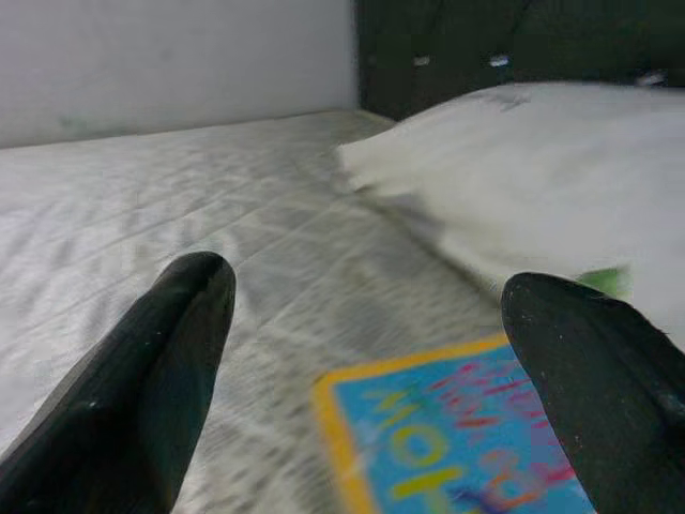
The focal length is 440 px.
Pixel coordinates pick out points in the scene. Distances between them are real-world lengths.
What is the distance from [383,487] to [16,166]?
1.101m

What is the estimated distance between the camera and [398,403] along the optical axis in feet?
1.011

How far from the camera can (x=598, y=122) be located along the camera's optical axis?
1.193 feet

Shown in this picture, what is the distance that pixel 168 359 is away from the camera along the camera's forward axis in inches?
2.56

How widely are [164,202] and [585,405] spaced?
729mm

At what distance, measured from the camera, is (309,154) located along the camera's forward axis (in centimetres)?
93.6

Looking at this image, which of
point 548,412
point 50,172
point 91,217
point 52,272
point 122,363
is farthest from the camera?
point 50,172

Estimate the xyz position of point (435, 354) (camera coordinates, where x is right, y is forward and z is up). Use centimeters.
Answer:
(7.3, 35.5, -8.1)

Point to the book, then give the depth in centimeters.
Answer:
[460, 449], 27.2 centimeters

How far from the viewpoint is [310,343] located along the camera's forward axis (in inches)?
14.68

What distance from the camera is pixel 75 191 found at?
31.13 inches

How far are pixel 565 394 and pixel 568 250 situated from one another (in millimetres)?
256

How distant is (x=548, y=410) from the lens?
0.089 meters

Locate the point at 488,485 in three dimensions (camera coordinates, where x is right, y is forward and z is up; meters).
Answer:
(0.083, 0.249, -0.133)

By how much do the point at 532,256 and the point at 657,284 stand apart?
0.087m

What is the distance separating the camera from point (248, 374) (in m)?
0.340

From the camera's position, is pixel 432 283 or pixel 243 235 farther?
pixel 243 235

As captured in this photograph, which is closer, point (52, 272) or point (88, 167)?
point (52, 272)
